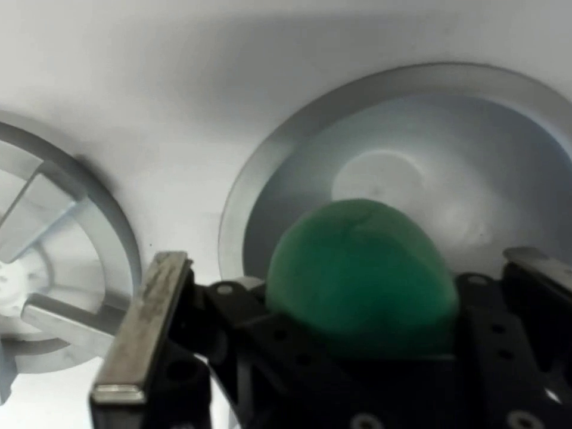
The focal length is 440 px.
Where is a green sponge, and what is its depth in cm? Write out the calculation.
Position in the image: (357, 277)
Edge pixels: (267, 279), (451, 279)
Size in the image = 451 - 267 = 184 px
Real size ≈ 4.6 cm
Distance = focal length * real size / size in the image = 440 * 4.6 / 184 = 11.0 cm
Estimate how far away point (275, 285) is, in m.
0.11
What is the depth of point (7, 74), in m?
0.16
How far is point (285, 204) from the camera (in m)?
0.18
